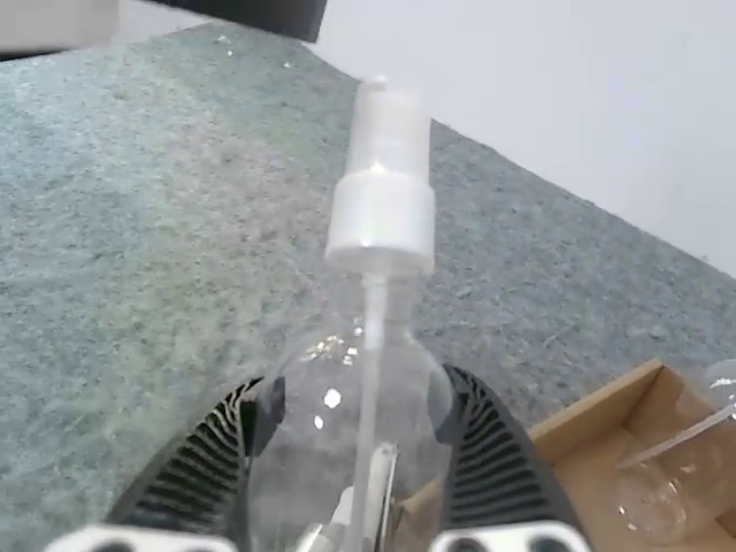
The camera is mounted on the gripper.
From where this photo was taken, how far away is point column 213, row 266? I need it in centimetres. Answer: About 31.2 cm.
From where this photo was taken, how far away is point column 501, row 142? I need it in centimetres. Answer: About 48.3 cm.
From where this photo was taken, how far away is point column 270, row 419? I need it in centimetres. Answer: About 10.8 cm.
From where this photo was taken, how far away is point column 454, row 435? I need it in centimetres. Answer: About 10.7 cm.
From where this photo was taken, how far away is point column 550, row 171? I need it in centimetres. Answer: About 46.8 cm.
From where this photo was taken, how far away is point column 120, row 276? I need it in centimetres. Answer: About 29.9 cm.
